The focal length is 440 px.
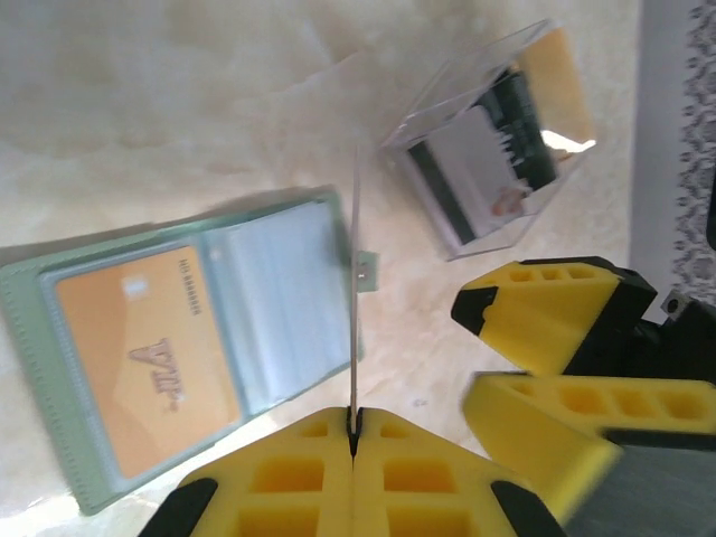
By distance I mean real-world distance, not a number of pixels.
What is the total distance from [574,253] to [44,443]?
0.48m

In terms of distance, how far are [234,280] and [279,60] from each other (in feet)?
0.37

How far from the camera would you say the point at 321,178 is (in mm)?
243

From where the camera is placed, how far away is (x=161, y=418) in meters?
0.19

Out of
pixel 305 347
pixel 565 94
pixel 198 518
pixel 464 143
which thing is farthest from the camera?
pixel 565 94

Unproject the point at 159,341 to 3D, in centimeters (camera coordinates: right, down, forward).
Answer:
(-8.0, 2.9, 18.3)

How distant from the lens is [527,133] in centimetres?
28.5

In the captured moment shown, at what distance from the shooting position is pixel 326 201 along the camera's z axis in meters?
0.24

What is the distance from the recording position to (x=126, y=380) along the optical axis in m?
0.18

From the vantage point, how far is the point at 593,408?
11.4 centimetres

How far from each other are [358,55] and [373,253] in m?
0.12

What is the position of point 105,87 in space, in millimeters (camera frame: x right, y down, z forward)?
(-96, -72, 170)

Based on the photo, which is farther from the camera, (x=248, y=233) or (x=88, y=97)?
(x=248, y=233)

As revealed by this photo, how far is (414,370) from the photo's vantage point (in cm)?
31.1

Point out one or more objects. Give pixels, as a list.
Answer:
- clear box (493, 144)

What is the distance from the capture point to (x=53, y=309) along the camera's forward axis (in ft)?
0.53

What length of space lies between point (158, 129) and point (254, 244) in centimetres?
6.4

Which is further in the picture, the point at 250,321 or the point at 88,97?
the point at 250,321
